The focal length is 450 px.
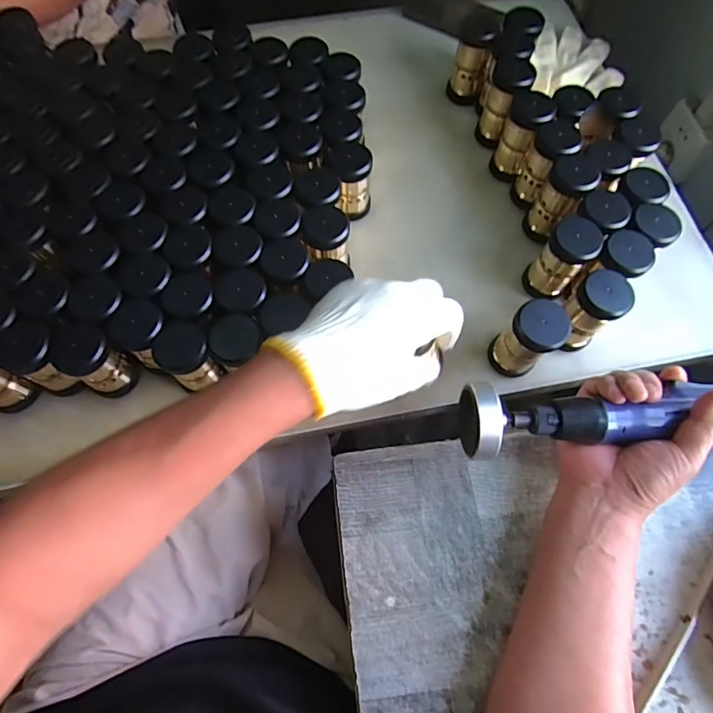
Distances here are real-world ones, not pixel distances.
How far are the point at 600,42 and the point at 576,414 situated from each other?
57.0 cm

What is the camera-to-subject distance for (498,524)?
395 mm

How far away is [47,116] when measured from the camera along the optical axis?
1.575 ft

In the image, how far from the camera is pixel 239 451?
0.283m

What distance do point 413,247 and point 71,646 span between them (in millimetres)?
515

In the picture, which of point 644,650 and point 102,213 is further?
point 102,213

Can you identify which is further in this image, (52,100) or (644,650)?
(52,100)

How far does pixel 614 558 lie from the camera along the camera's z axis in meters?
0.330

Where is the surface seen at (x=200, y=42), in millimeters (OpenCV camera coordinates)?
(-185, -372, 533)

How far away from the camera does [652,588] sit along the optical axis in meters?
0.376

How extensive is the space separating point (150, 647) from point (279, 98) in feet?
1.851

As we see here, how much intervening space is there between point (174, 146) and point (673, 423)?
0.522m

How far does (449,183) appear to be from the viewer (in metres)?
0.543

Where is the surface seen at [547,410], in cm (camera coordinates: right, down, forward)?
(15.2, 4.3, 35.9)

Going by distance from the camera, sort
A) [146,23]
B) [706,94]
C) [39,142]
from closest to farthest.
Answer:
[39,142] → [706,94] → [146,23]

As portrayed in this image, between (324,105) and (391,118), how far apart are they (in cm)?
10.9

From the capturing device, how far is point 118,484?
0.265 m

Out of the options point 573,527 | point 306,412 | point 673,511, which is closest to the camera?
point 306,412

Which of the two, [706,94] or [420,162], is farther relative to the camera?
[706,94]

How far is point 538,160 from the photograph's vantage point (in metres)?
0.474

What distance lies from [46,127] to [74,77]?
0.079 metres

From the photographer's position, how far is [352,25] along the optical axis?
645 millimetres

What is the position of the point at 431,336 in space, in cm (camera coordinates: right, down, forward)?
(5.7, -1.5, 34.5)
